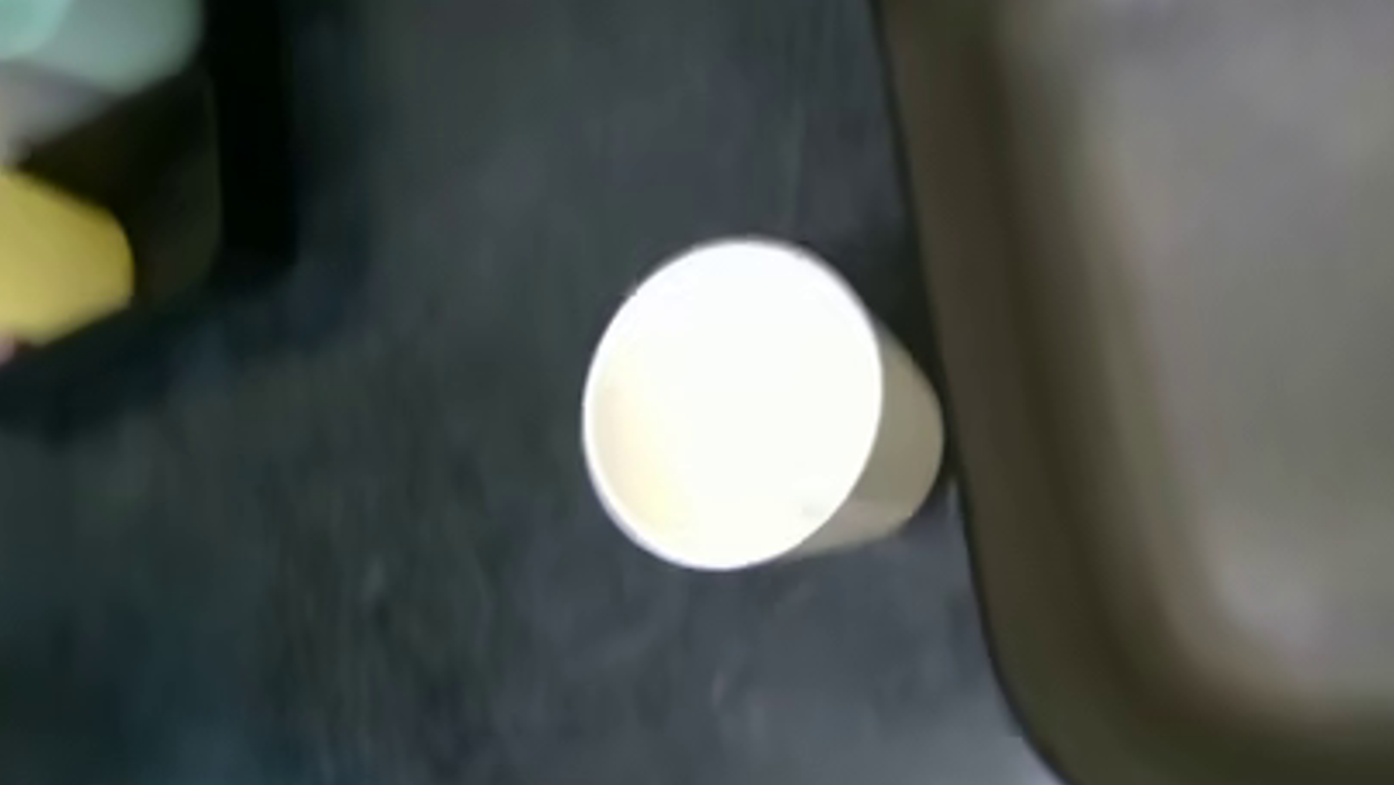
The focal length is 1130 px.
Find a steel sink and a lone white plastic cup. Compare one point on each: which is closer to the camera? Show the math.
Steel sink: at (1313, 373), depth ≈ 43.0 cm
Lone white plastic cup: at (741, 404), depth ≈ 27.2 cm
Compare the depths: 27.2 < 43.0
Answer: lone white plastic cup
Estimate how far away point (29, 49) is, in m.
0.436
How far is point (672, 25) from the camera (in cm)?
37.4
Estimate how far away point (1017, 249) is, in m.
0.444
